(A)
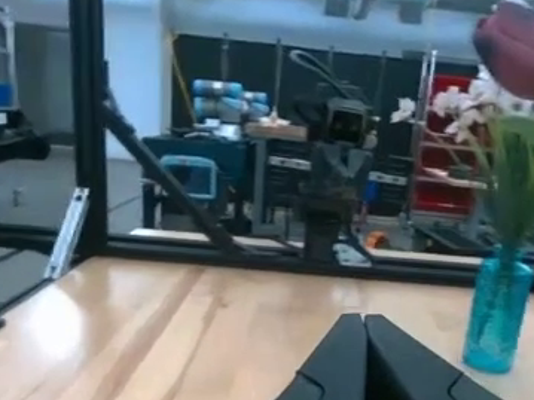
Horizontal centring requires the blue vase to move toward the left.
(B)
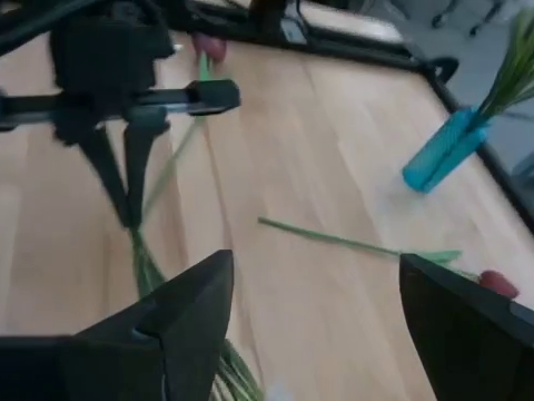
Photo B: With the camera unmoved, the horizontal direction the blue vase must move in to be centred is left.
